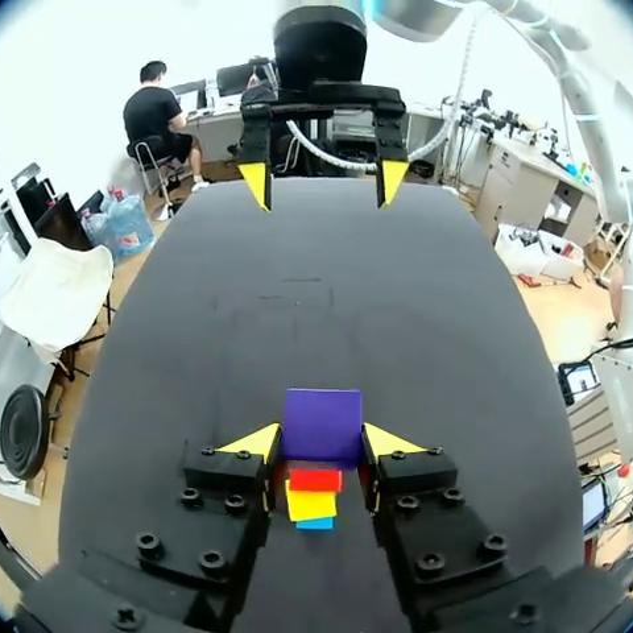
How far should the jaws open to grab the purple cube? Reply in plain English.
Around 3.0 cm across.

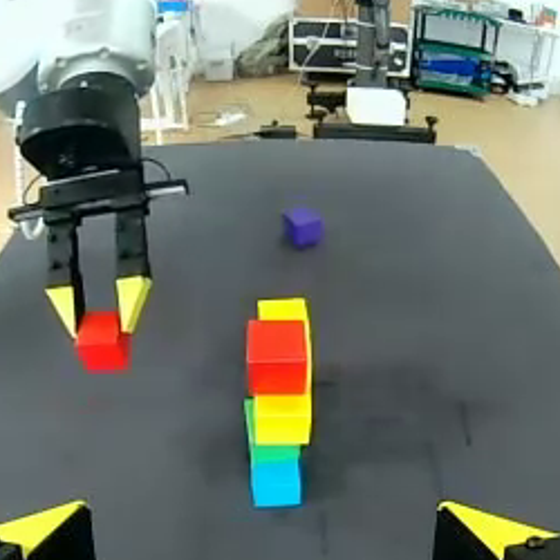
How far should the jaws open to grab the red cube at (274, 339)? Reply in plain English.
Around 2.9 cm across.

